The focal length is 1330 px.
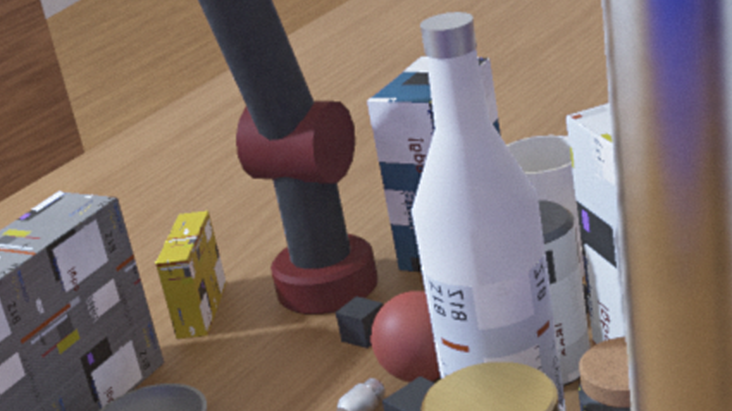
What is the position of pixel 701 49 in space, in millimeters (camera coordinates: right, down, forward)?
(94, -44, 371)

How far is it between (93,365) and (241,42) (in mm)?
264

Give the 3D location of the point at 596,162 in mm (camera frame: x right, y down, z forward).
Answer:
(145, -27, 835)

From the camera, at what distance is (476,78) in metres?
0.76

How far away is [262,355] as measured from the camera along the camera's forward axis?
1.05 meters

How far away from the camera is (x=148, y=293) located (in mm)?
1185

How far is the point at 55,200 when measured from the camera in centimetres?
102.1

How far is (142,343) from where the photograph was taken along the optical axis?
104.3 cm

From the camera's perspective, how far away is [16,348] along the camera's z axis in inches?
36.59

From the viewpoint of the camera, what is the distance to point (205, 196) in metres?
1.36

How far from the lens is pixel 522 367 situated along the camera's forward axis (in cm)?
75.9

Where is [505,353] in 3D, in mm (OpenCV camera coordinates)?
(84, 89, 803)

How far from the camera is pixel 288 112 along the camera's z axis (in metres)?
1.02
